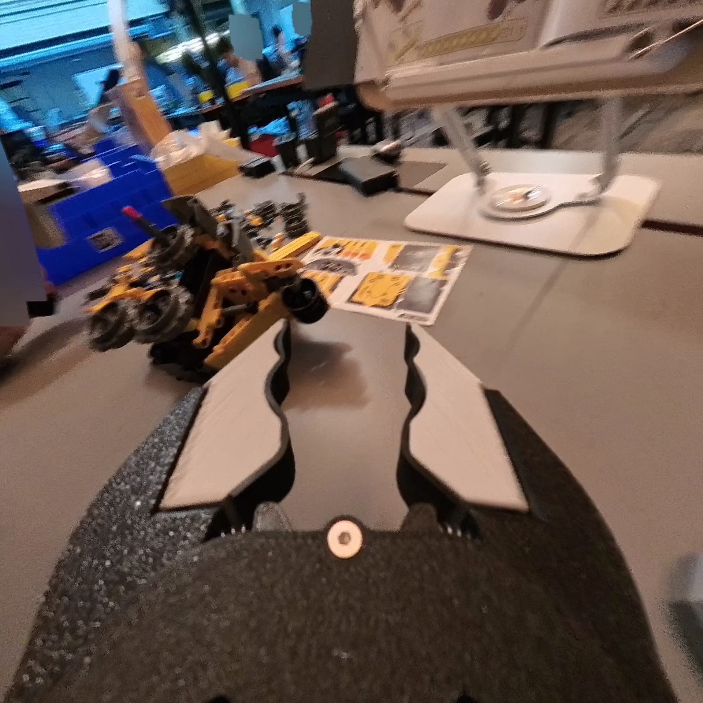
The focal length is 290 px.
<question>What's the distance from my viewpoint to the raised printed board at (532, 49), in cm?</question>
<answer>About 19.8 centimetres.</answer>
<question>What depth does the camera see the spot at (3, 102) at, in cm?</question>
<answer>About 403.5 centimetres.</answer>
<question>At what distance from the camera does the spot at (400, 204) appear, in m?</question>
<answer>About 0.426 metres.</answer>
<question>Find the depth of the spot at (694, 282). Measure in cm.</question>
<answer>About 22.0 centimetres.</answer>
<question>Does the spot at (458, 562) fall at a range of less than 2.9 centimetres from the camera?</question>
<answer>No.</answer>
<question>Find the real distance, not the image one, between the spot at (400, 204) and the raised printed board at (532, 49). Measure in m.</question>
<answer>About 0.234 metres.</answer>
